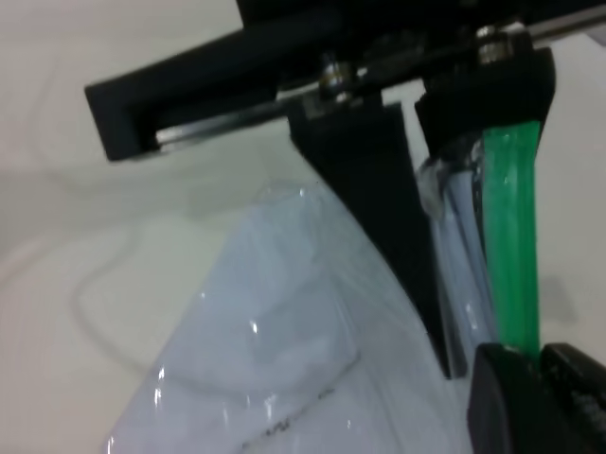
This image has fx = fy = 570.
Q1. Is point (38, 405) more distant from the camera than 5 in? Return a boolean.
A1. true

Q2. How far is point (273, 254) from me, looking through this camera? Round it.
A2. 12 in or so.

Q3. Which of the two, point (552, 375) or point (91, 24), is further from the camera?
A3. Farther: point (91, 24)

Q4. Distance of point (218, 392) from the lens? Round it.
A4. Roughly 11 in from the viewpoint.

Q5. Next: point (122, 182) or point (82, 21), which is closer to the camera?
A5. Point (122, 182) is closer.

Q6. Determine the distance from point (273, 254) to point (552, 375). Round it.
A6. Best guess: 8 in.

